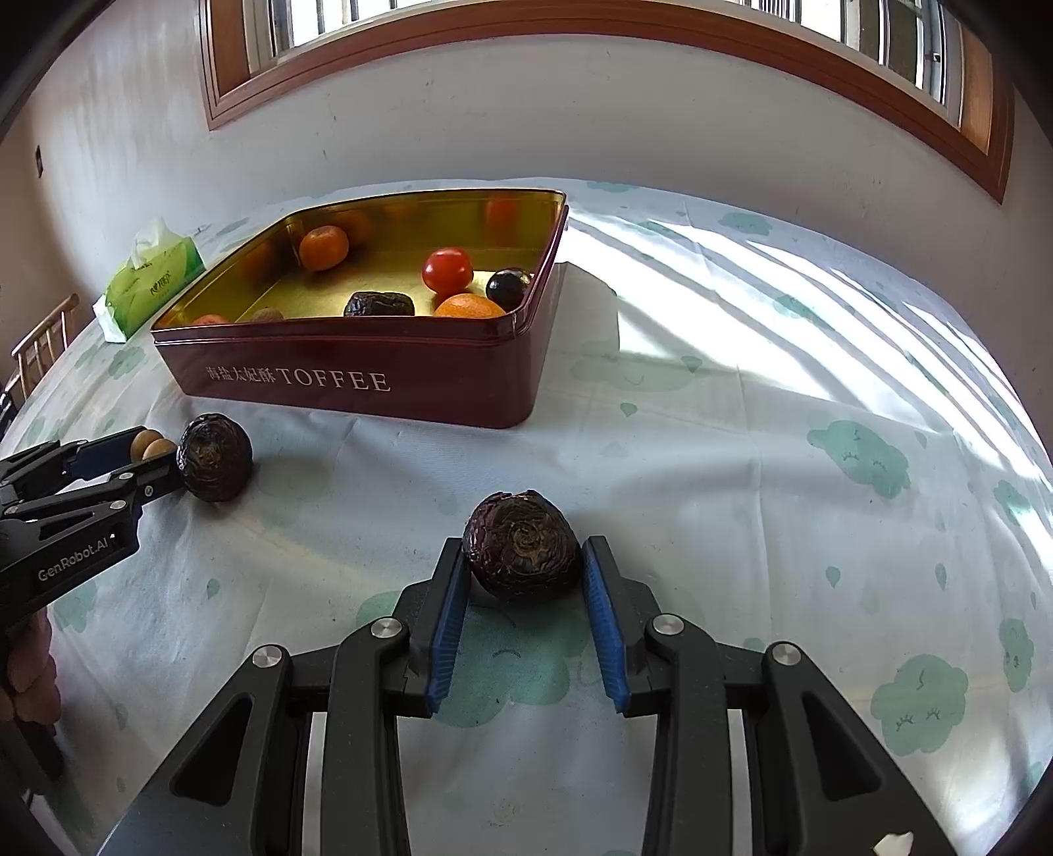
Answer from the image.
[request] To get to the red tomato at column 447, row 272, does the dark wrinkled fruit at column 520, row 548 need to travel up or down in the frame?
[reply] Up
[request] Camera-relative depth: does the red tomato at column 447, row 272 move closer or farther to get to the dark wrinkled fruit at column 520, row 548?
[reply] Closer
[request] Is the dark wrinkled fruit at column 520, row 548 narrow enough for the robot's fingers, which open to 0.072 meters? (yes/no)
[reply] Yes
